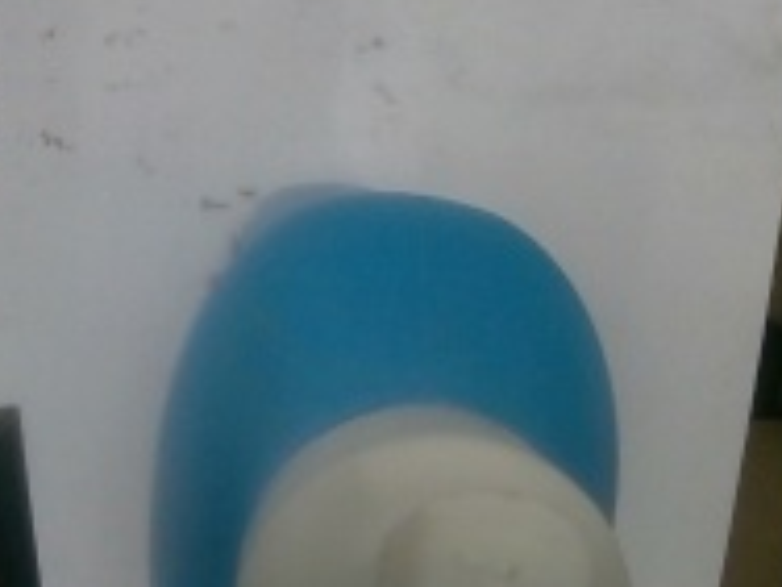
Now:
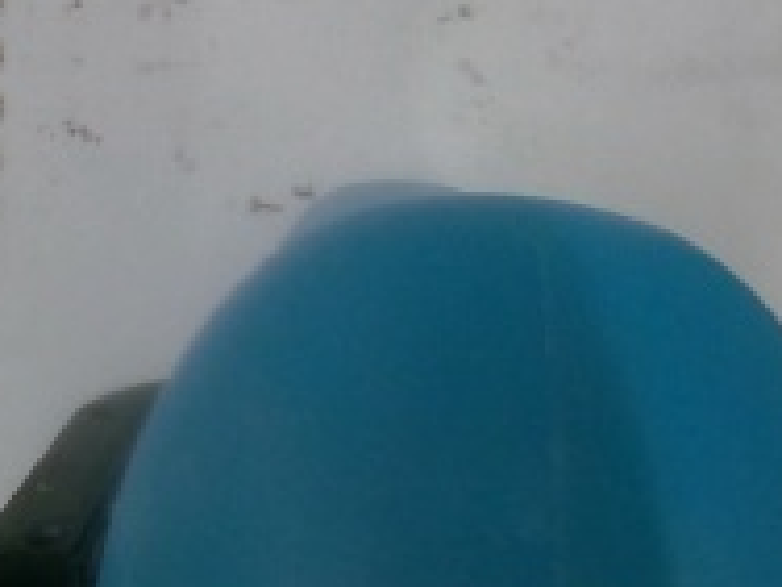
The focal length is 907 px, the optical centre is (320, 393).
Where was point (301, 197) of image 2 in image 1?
[245, 197]
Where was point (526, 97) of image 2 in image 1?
[430, 114]
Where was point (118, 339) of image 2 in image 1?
[89, 319]
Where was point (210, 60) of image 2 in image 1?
[166, 81]
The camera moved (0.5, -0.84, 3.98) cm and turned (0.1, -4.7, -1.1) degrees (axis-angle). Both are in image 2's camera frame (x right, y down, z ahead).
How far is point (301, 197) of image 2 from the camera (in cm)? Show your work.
Same point in image 1: (245, 197)
Lens distortion: small
Without the rotation = (245, 197) rotated by (-0.1, 4.7, 1.1) degrees = (323, 199)
Shift in x = 323 - 301 = 22 px
Pixels from centre = 323 - 320 = 3 px
Depth = (focal length * move right - pixels from centre * move ahead) / shift = (907 * 0.5 - 3 * 3.98) / 22 = (453.5 - 11.94) / 22 = 441.56 / 22 = 20.1 cm
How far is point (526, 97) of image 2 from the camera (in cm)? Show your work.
Same point in image 1: (430, 114)
Lens distortion: small
Without the rotation = (430, 114) rotated by (-0.1, 4.7, 1.1) degrees = (512, 115)
Shift in y = 115 - 97 = 18 px
Pixels from centre = 115 - 393 = -278 px
Depth = (focal length * move down - pixels from centre * move ahead) / shift = (907 * (-0.84) - (-278) * 3.98) / 18 = (-761.88 - (-1106.44)) / 18 = 344.56 / 18 = 19.1 cm
